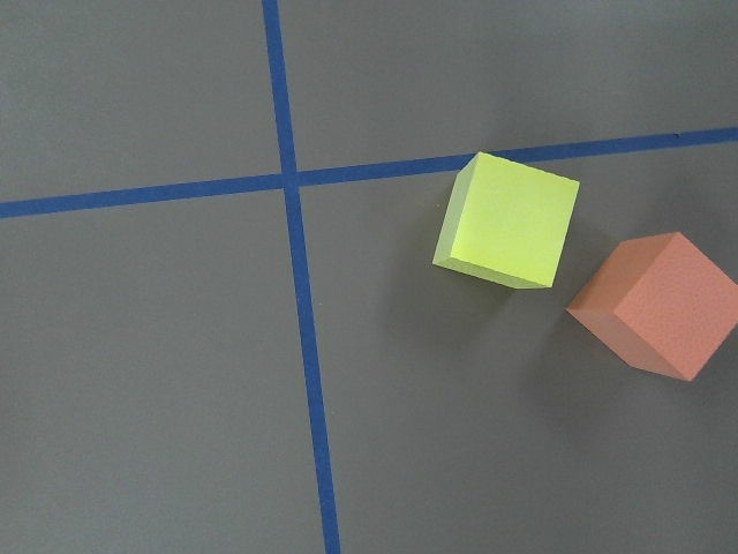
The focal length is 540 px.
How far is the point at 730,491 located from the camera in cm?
36.8

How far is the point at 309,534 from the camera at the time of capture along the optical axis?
35.5 cm

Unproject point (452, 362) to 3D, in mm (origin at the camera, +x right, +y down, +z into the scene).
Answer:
(56, 56, 361)

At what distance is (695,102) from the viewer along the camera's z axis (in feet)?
1.216

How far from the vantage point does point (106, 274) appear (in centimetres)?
35.1

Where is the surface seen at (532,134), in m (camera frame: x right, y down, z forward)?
(0.112, -0.099, 0.366)

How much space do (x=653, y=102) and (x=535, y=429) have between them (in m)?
0.240

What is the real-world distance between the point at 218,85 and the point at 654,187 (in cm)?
30.4

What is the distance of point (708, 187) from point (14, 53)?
1.565 feet

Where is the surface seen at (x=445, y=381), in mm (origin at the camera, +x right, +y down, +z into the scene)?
(52, 69, 361)

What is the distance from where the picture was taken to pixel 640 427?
36.7 cm

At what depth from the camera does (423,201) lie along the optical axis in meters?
0.362

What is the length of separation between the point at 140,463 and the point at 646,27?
453mm

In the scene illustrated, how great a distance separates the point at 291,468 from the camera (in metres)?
0.355

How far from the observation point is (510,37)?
1.200 ft

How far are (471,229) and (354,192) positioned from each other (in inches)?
3.70

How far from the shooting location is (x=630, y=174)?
36.8 cm

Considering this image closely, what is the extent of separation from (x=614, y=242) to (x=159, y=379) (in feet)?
1.048
